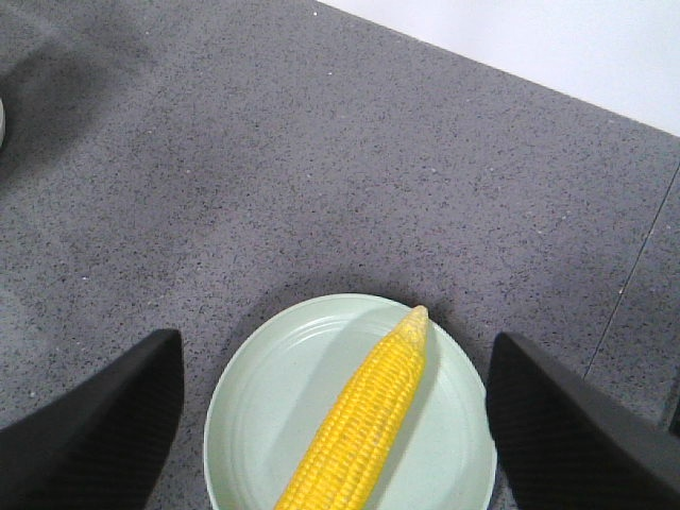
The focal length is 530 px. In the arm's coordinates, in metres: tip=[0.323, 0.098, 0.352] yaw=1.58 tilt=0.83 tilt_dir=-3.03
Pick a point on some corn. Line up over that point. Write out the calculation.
Corn: at (336, 475)
Where the gripper would land: (376, 451)
Offset right in the image ≈ -0.025 m
Offset up in the image ≈ -0.014 m
Image right, in the arm's axes = (cos(yaw), sin(yaw)) = (cos(1.58), sin(1.58)) = (-0.009, 1.000)
Image up, in the arm's axes = (-sin(yaw), cos(yaw)) = (-1.000, -0.009)
Move = offset right × image right + offset up × image up = -0.025 × (-0.009, 1.000) + (-0.014) × (-1.000, -0.009) = (0.014, -0.025) m
Goal = tip + move = (0.323, 0.098) + (0.014, -0.025) = (0.337, 0.073) m
Length of the move = √(0.014² + (-0.025)²) = 0.029 m
Lined up already (within 0.02 m)? 0.029 ≥ 0.02, so no
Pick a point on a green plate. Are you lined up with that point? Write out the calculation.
Green plate: at (279, 385)
Where the gripper would land: (376, 451)
Offset right in the image ≈ -0.072 m
Offset up in the image ≈ 0.048 m
Image right, in the arm's axes = (cos(yaw), sin(yaw)) = (cos(1.58), sin(1.58)) = (-0.009, 1.000)
Image up, in the arm's axes = (-sin(yaw), cos(yaw)) = (-1.000, -0.009)
Move = offset right × image right + offset up × image up = -0.072 × (-0.009, 1.000) + 0.048 × (-1.000, -0.009) = (-0.047, -0.072) m
Goal = tip + move = (0.323, 0.098) + (-0.047, -0.072) = (0.276, 0.026) m
Length of the move = √((-0.047)² + (-0.072)²) = 0.086 m
Lined up (within 0.02 m)? 0.086 ≥ 0.02, so no
